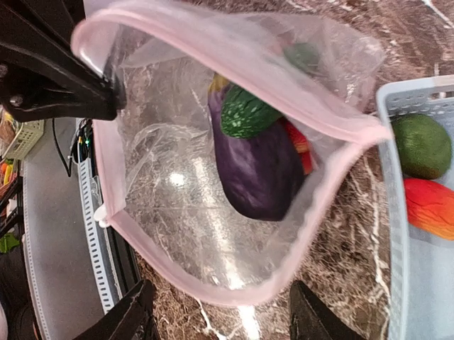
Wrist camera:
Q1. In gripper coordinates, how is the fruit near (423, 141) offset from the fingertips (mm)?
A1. 188 mm right, then 38 mm up, then 105 mm forward.

